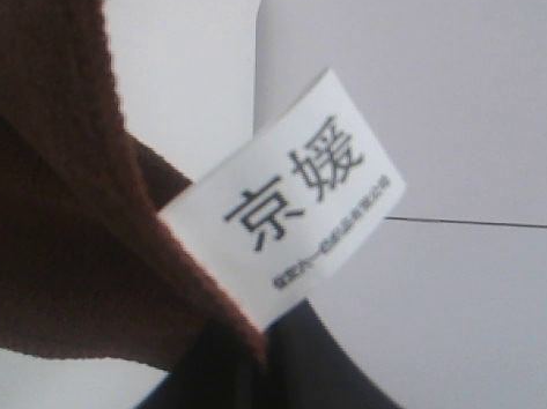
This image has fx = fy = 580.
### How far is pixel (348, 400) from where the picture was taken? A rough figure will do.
About 3 inches.

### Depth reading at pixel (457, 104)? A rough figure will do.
About 25 inches.

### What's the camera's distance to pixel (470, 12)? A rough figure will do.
About 25 inches.

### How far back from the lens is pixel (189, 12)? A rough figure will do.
About 24 inches.

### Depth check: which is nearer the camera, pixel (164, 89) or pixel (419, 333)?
Pixel (164, 89).

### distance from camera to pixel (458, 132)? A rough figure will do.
About 25 inches.

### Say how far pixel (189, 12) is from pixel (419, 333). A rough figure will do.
About 17 inches.

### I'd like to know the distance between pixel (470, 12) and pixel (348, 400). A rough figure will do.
About 25 inches.

